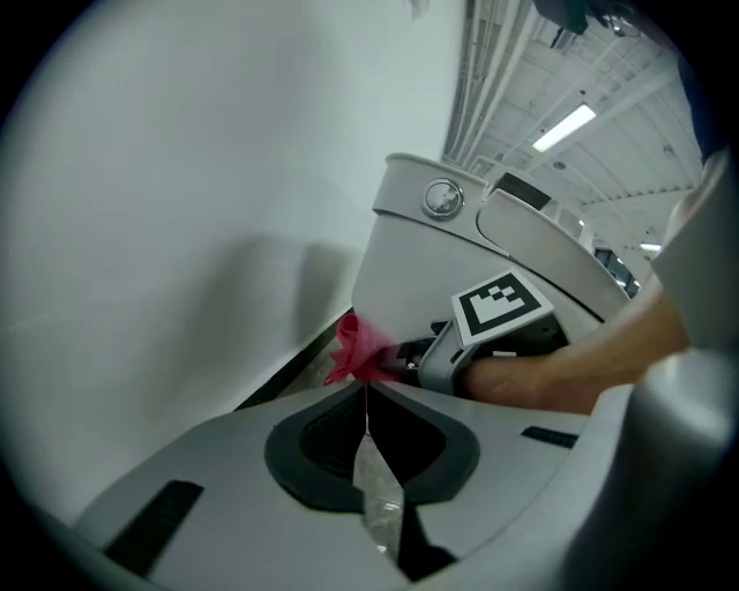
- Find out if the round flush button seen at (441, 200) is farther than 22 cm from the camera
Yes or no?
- No.
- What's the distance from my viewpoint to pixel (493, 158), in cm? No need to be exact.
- Roughly 225 cm.
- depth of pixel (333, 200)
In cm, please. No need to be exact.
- Its depth is about 28 cm.
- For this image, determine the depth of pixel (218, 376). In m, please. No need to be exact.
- The depth is 0.18 m.
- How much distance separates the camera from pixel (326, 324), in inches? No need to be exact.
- Its depth is about 20 in.
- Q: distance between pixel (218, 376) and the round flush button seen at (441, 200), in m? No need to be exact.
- Approximately 0.35 m.
